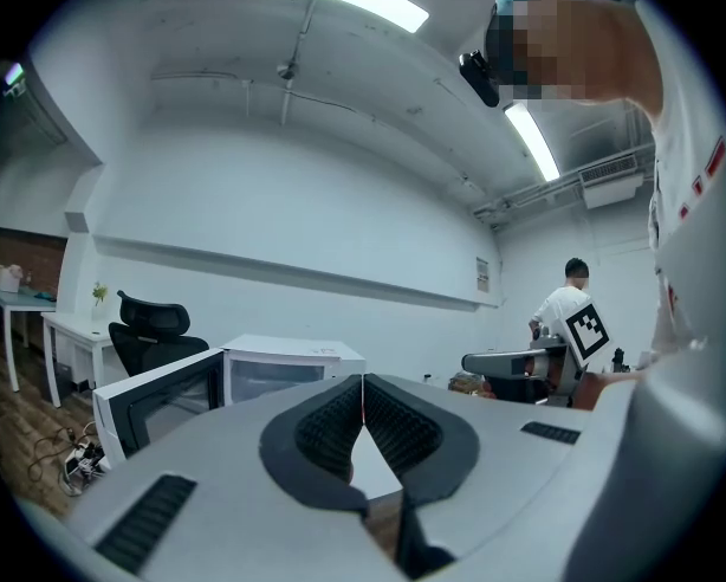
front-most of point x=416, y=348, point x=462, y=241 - point x=416, y=348
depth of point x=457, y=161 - 1.96 m
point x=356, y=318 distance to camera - 1.79 m
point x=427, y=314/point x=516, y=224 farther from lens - point x=516, y=224
